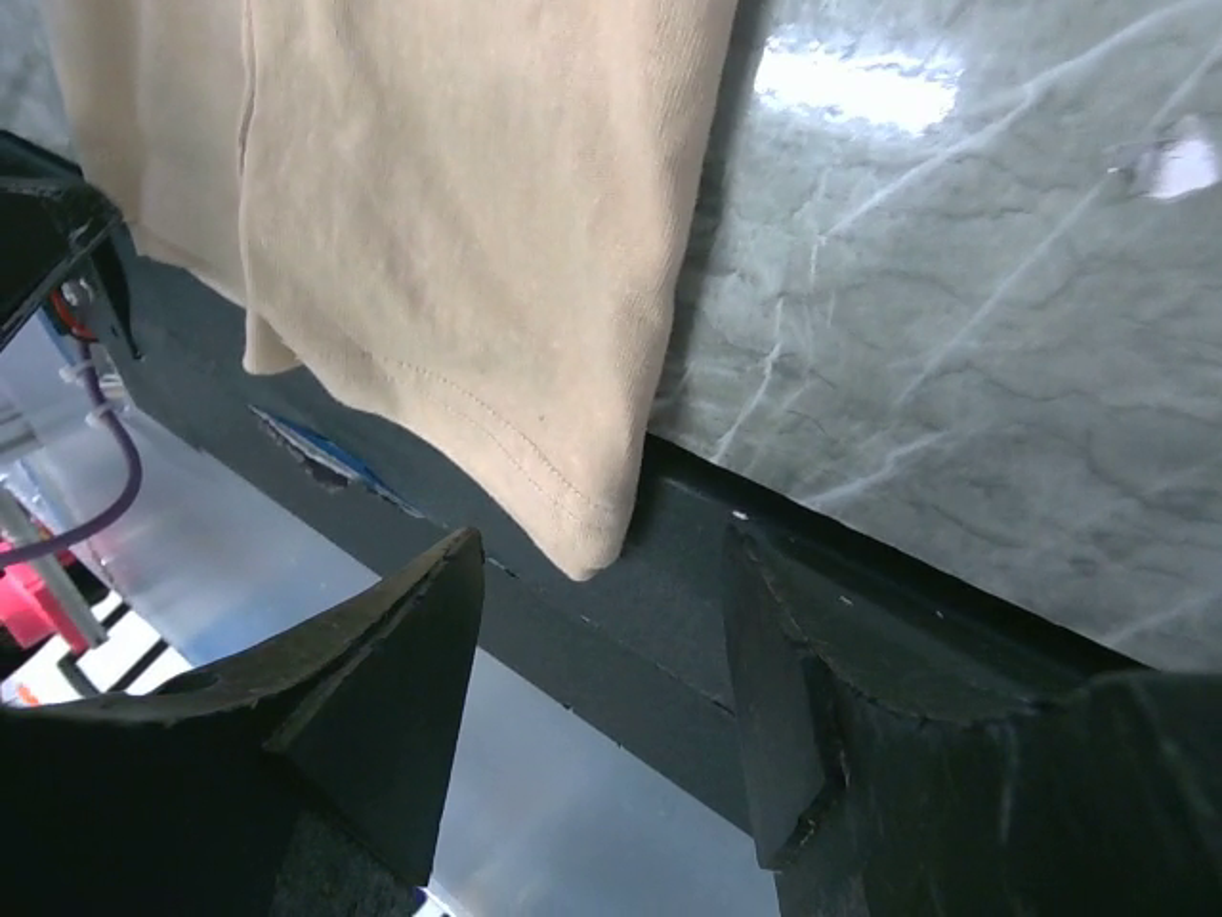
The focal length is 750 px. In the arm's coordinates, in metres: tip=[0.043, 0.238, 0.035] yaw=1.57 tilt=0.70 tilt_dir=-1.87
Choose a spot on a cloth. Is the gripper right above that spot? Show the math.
Cloth: at (464, 176)
Where the gripper would land: (674, 483)
Gap right in the image ~ -0.055 m
Gap up in the image ~ 0.055 m
Image right, in the arm's axes = (cos(yaw), sin(yaw)) = (cos(1.57), sin(1.57)) = (0.001, 1.000)
Image up, in the arm's axes = (-sin(yaw), cos(yaw)) = (-1.000, 0.001)
Move = gap right * image right + gap up * image up = -0.055 * (0.001, 1.000) + 0.055 * (-1.000, 0.001) = (-0.055, -0.055) m
Goal = tip + move = (0.043, 0.238) + (-0.055, -0.055) = (-0.012, 0.183) m
Length of the move = sqrt((-0.055)**2 + (-0.055)**2) = 0.078 m
Lined up (within 0.02 m)? 0.078 >= 0.02, so no
